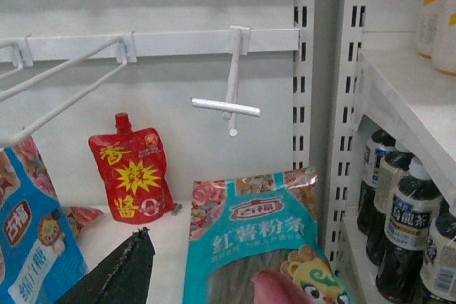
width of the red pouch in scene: 9.4 cm
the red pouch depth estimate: 57.1 cm
